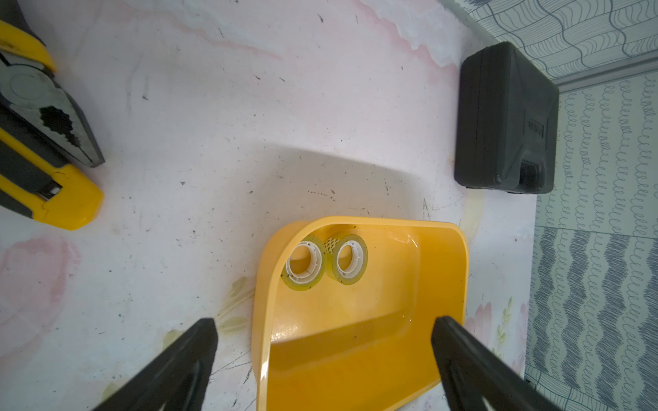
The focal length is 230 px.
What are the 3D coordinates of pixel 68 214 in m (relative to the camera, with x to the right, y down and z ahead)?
(-0.147, 0.008, 0.131)

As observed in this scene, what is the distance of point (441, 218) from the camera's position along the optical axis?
1.156ft

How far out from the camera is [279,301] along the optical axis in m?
0.215

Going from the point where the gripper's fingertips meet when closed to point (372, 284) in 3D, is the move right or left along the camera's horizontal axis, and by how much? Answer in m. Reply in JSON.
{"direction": "right", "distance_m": 0.057}

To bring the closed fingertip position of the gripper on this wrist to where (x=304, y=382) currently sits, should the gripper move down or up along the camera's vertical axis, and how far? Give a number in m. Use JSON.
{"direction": "down", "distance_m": 0.112}

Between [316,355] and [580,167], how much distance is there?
75.3 centimetres

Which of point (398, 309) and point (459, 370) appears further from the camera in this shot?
point (398, 309)

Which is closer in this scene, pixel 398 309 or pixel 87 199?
pixel 87 199

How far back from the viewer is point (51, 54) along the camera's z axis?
0.136m

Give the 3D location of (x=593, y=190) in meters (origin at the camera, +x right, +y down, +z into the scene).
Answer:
(0.641, -0.021, 0.550)

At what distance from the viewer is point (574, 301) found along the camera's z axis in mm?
567

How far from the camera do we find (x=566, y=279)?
0.579 meters

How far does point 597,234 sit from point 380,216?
0.630m

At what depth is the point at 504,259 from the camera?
0.479m

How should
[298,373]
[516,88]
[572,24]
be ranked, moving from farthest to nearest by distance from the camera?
[572,24] > [516,88] > [298,373]

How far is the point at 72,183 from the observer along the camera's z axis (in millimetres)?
131

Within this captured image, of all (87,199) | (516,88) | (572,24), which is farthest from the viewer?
(572,24)

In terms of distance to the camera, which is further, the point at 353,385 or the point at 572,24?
the point at 572,24

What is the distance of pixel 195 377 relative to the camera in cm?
8.2

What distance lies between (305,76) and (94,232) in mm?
199

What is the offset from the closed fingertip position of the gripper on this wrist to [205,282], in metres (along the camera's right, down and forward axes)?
(-0.096, 0.011, 0.089)

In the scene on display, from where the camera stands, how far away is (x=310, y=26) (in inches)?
8.82

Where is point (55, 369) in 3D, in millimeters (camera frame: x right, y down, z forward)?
(-166, 98, 142)

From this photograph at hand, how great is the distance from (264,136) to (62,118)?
0.121m

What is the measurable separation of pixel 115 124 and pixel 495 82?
1.394ft

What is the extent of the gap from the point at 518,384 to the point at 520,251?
606 millimetres

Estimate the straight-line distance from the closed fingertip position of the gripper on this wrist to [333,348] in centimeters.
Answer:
18.4
